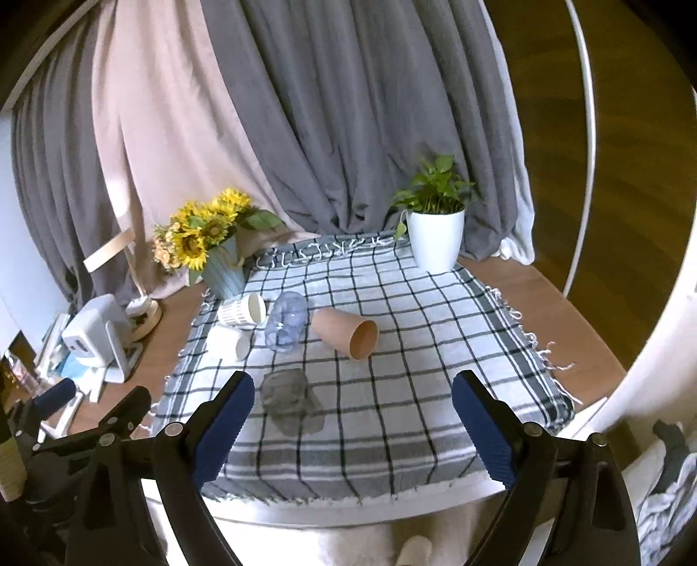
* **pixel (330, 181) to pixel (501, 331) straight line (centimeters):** 54.0
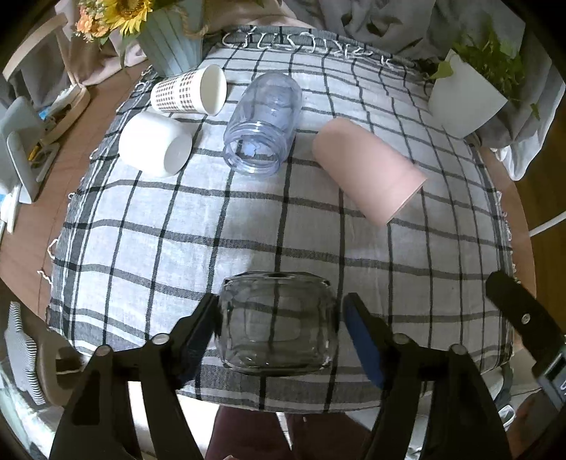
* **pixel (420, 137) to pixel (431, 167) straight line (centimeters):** 6.3
